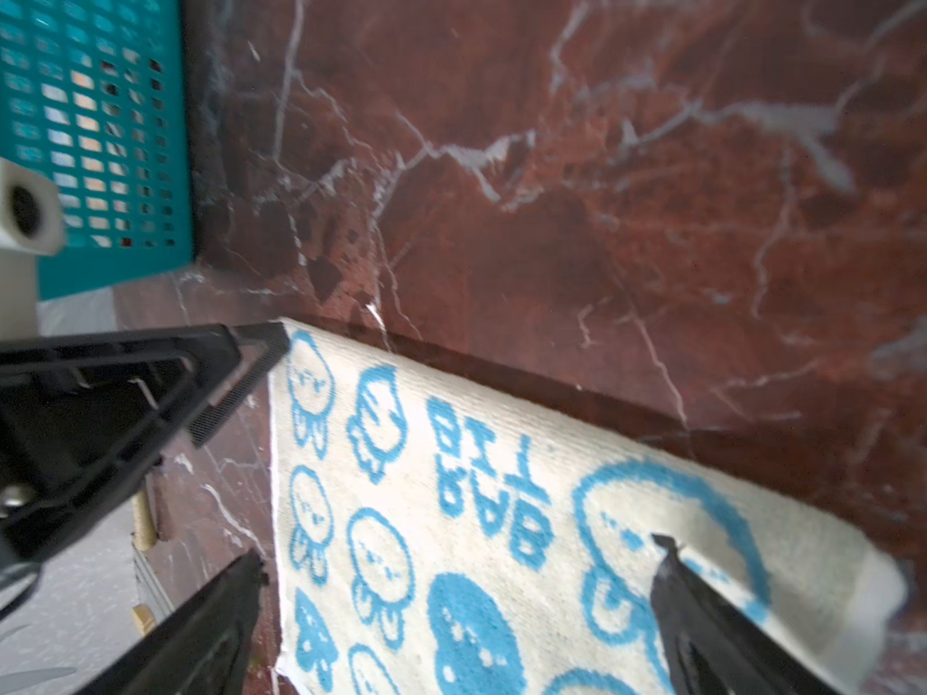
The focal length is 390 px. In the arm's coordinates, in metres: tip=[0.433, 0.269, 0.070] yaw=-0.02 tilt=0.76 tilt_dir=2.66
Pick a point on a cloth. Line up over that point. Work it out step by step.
Cloth: pixel (467, 517)
Spot straight below the gripper: (540, 493)
Gap right in the picture ~ -0.032 m
Gap up in the picture ~ -0.021 m
Picture right, in the arm's axes = (cos(yaw), sin(yaw)) = (cos(-0.02), sin(-0.02)) = (1.000, -0.020)
Picture up, in the arm's axes = (-sin(yaw), cos(yaw)) = (0.020, 1.000)
Move = gap right * picture right + gap up * picture up = -0.032 * (1.000, -0.020) + (-0.021) * (0.020, 1.000) = (-0.032, -0.020) m
Target = tip + move = (0.433, 0.269) + (-0.032, -0.020) = (0.401, 0.249) m
Distance to move = sqrt((-0.032)**2 + (-0.020)**2) = 0.038 m
Lined up before moving (within 0.02 m)? 0.038 >= 0.02, so no
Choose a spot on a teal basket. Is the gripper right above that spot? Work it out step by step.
Teal basket: pixel (61, 76)
Spot straight below the gripper: (540, 493)
Gap right in the picture ~ -0.259 m
Gap up in the picture ~ 0.172 m
Picture right, in the arm's axes = (cos(yaw), sin(yaw)) = (cos(-0.02), sin(-0.02)) = (1.000, -0.020)
Picture up, in the arm's axes = (-sin(yaw), cos(yaw)) = (0.020, 1.000)
Move = gap right * picture right + gap up * picture up = -0.259 * (1.000, -0.020) + 0.172 * (0.020, 1.000) = (-0.256, 0.177) m
Target = tip + move = (0.433, 0.269) + (-0.256, 0.177) = (0.177, 0.446) m
Distance to move = sqrt((-0.256)**2 + 0.177**2) = 0.311 m
Lined up (within 0.02 m)? 0.311 >= 0.02, so no
